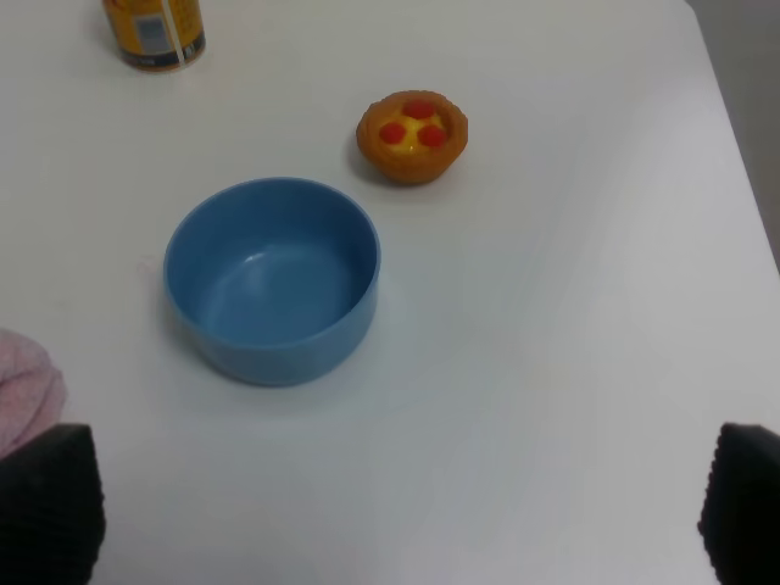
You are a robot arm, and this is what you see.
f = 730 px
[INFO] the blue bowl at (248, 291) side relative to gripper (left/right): left
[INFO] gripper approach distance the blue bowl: 298 mm
